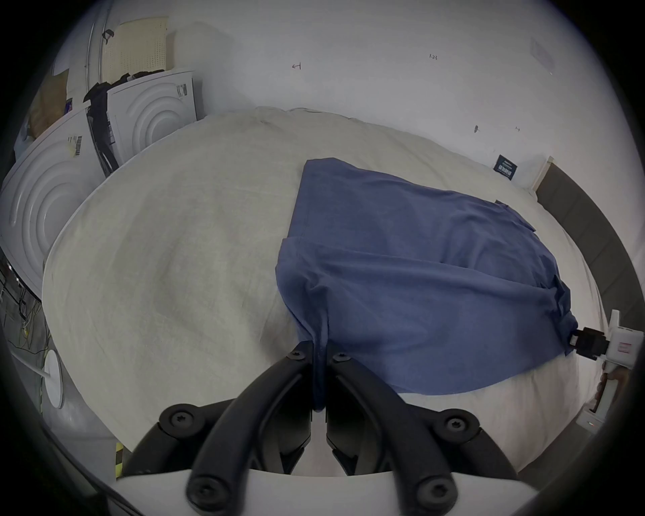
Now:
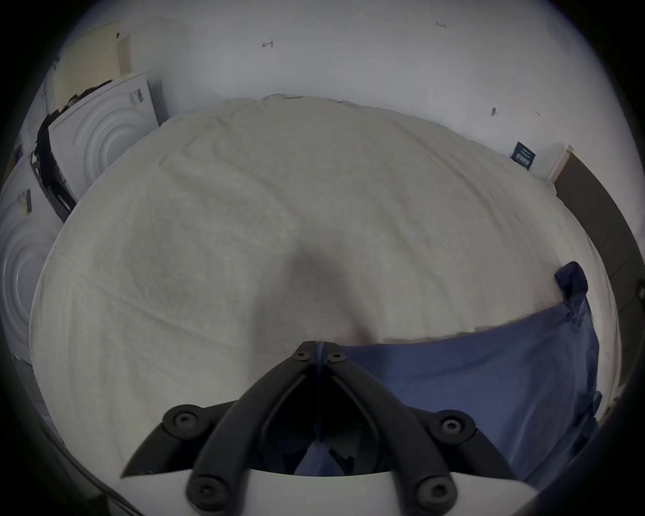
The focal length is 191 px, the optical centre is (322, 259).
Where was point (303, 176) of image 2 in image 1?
[326, 152]
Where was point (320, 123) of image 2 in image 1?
[335, 130]
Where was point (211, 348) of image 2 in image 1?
[282, 198]
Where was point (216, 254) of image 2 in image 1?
[284, 172]
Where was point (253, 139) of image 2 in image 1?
[293, 134]
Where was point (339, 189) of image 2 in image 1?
[345, 159]
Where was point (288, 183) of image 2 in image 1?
[318, 153]
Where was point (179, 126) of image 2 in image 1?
[225, 120]
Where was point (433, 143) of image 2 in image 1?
[414, 148]
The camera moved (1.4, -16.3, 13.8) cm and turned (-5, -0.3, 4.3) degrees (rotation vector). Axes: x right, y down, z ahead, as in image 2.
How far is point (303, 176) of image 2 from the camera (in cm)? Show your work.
In image 1: (326, 152)
Lens distortion: too large to triangulate
Estimated depth ≈ 20.9 cm
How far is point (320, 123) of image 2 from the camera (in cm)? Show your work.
In image 1: (335, 130)
Lens distortion: too large to triangulate
Estimated depth ≈ 33.6 cm
